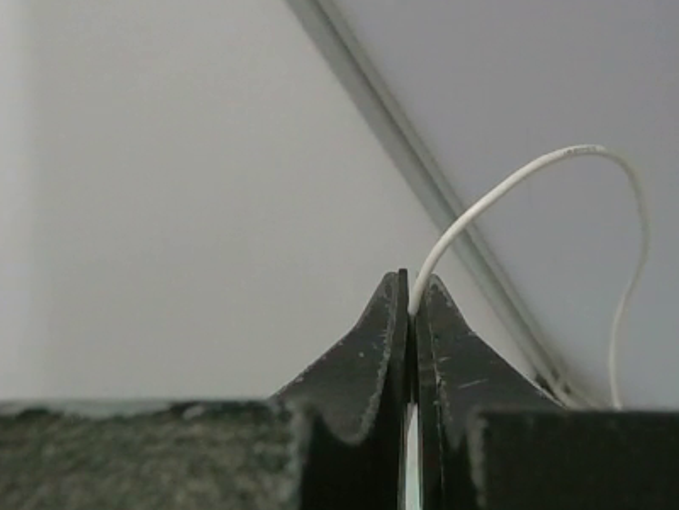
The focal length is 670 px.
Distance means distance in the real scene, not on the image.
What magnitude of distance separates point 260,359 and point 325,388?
2.174ft

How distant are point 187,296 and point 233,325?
0.06 meters

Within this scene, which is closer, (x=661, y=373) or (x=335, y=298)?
(x=661, y=373)

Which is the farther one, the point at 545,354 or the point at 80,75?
the point at 545,354

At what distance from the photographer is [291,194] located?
26.68 inches

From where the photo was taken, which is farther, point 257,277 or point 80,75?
point 257,277

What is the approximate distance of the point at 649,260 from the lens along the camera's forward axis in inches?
19.49

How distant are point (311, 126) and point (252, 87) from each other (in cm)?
7.0

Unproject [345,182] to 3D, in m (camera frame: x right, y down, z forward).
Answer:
(0.005, -0.077, 0.691)

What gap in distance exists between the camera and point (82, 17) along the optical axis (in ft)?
1.86

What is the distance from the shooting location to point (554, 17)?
15.93 inches

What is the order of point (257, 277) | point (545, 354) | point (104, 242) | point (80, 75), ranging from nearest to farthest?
point (80, 75), point (104, 242), point (257, 277), point (545, 354)

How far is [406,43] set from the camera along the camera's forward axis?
1.833 feet

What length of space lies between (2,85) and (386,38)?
0.32 metres

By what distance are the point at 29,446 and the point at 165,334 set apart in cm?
67.5

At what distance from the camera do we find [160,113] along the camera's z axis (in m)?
0.61

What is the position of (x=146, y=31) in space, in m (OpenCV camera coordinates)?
(-0.169, -0.196, 0.584)

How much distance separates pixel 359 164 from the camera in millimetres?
688

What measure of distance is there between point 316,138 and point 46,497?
0.65 m

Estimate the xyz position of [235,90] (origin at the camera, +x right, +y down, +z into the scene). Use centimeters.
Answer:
(-9.9, -15.5, 62.5)

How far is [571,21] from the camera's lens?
0.40 metres

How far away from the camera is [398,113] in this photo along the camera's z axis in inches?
25.54

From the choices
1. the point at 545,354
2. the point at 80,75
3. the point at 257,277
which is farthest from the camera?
the point at 545,354
